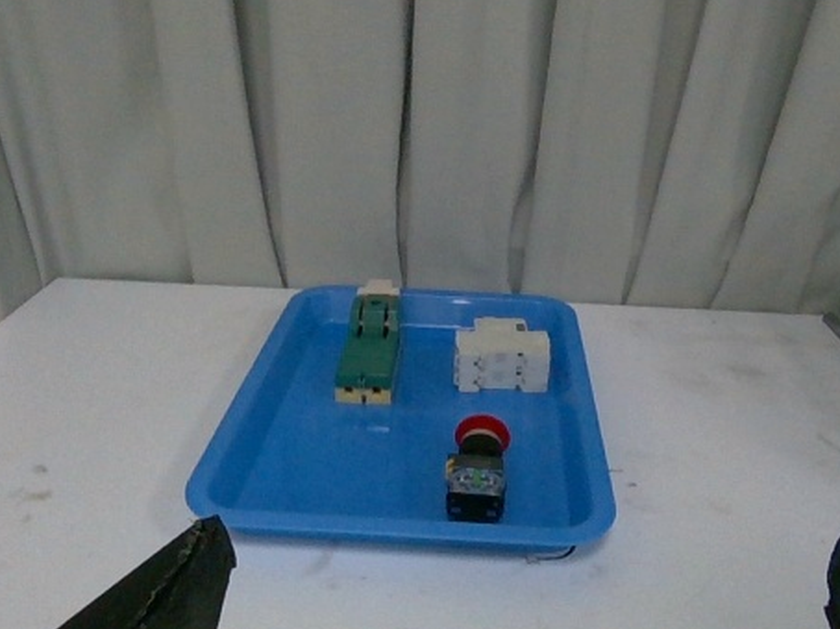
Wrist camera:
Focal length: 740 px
After going 0.1m forward, am I still short of the button at (480, 468)? Write 1 for yes and 0 for no.
1

